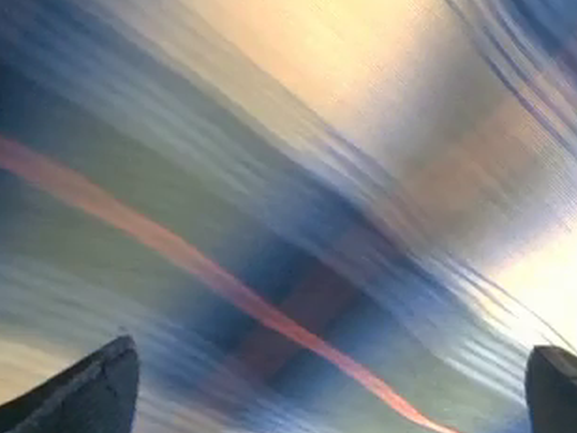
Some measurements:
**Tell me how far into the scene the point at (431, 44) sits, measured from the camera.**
Approximately 6.0 in.

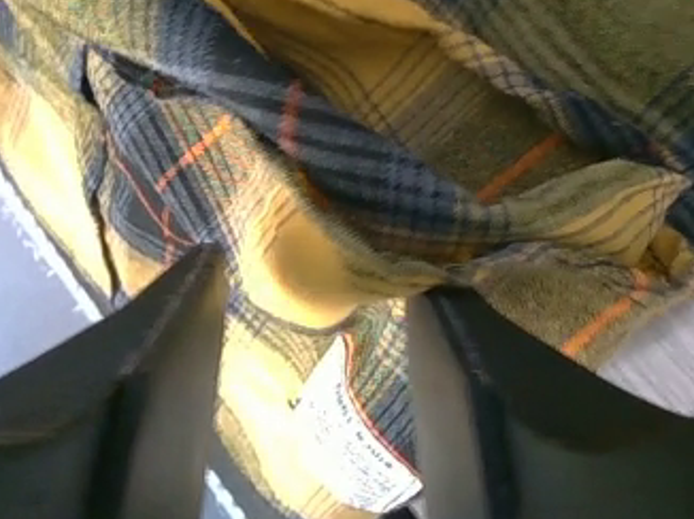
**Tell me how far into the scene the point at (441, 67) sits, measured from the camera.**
Approximately 6.4 in.

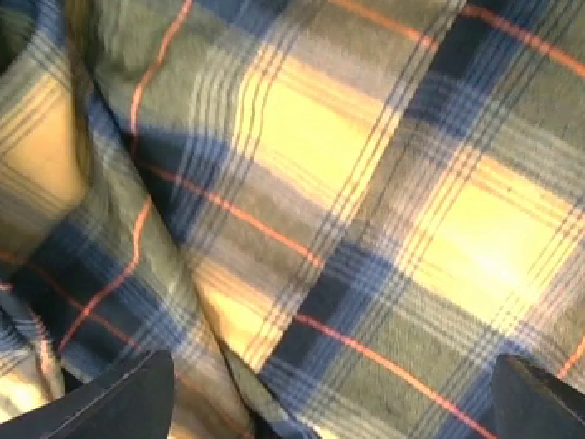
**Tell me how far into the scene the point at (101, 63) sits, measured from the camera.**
Approximately 10.4 in.

